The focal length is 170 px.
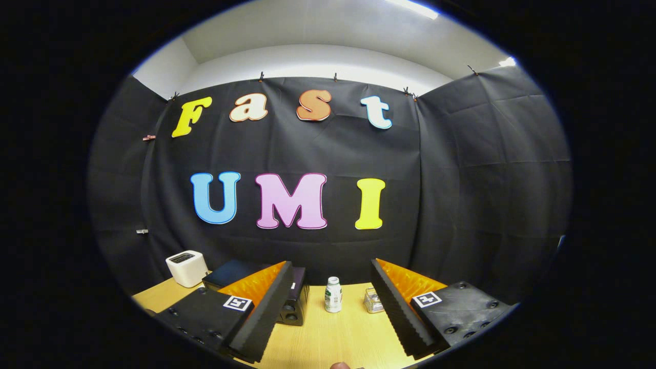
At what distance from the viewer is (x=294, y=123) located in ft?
2.886

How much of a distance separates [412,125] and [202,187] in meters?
1.465

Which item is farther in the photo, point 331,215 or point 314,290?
point 331,215

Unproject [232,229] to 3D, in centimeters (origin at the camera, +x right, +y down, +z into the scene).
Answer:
(-54.6, 23.9, 78.3)

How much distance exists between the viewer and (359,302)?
0.536 m

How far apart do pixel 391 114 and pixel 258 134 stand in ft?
2.908

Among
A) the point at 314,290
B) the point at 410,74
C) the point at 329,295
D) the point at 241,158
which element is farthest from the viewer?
the point at 410,74

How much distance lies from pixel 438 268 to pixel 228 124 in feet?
5.342

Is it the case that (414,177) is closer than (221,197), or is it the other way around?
(221,197)

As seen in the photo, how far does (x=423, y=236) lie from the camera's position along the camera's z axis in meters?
0.918

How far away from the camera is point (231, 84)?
82.3cm

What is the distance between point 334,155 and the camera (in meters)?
0.906

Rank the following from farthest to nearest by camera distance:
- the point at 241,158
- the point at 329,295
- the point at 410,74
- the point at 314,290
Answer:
the point at 410,74 > the point at 241,158 > the point at 314,290 > the point at 329,295

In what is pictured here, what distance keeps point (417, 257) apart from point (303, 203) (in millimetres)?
825

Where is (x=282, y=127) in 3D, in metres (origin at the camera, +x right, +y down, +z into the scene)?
(-0.286, -0.411, 0.859)

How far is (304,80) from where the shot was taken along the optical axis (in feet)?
3.014

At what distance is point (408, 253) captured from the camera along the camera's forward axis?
0.934 meters

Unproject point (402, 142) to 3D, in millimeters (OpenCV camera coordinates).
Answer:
(457, -367, 1001)

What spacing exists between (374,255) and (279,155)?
84.1 centimetres

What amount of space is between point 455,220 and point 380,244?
0.477 m

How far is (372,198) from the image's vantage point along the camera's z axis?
0.917m

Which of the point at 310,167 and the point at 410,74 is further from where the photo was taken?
the point at 410,74

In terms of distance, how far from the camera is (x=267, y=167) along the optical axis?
84.1 centimetres
